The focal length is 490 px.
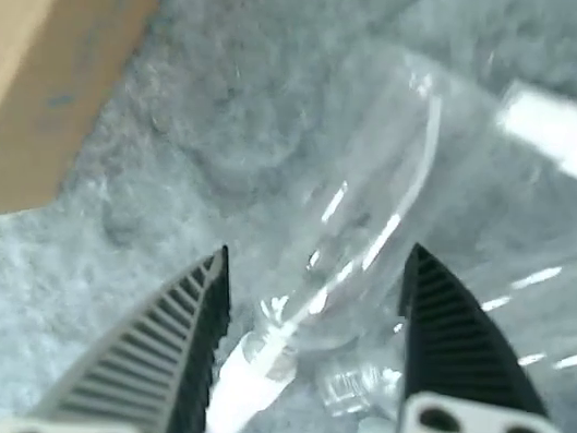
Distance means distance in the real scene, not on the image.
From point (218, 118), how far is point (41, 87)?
6.2 centimetres

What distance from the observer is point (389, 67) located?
0.173 meters

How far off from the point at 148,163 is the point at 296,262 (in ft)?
0.235

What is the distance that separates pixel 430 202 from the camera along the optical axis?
0.569ft

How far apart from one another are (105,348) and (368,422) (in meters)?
0.124

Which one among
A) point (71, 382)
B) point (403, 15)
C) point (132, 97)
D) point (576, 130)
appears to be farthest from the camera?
point (132, 97)

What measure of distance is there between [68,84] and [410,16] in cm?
12.0

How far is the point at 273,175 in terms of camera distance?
18.6 centimetres

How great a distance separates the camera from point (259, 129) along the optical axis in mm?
185

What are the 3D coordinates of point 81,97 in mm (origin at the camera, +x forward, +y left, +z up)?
(176, 75, 43)

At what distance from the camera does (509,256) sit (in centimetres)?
16.9

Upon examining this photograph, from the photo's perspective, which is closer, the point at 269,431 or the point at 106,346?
the point at 106,346

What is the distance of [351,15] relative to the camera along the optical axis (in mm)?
175

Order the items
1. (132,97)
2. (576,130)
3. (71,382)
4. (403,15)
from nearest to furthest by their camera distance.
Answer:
(71,382) → (576,130) → (403,15) → (132,97)

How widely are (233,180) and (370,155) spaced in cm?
5.3

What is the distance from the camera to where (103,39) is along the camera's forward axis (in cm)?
16.8

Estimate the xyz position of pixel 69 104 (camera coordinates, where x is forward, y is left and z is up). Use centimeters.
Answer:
(17.2, 7.7, 4.0)

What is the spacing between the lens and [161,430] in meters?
0.077

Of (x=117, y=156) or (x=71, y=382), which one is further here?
(x=117, y=156)

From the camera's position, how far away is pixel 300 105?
18.1 centimetres

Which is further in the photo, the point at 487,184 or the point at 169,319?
the point at 487,184

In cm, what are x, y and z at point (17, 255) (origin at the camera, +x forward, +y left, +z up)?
(21.4, 11.8, -1.7)
